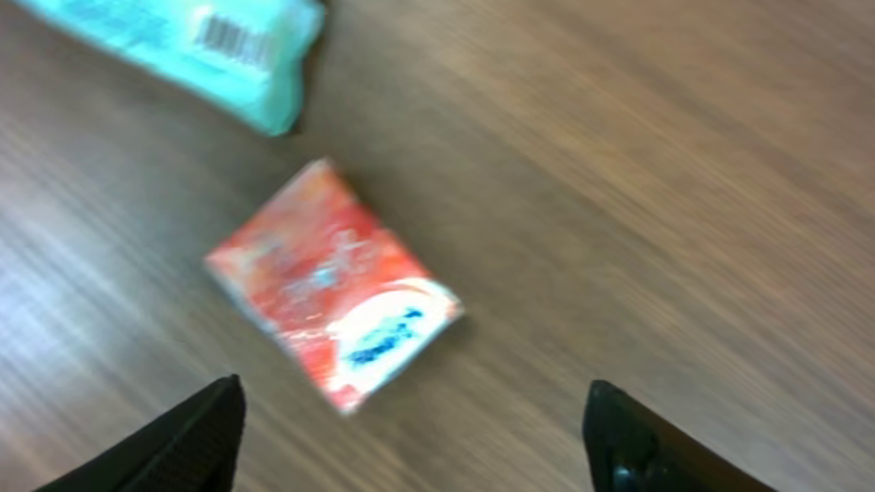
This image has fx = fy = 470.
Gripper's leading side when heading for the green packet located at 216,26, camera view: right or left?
left
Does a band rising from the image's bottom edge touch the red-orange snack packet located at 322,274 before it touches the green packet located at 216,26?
yes
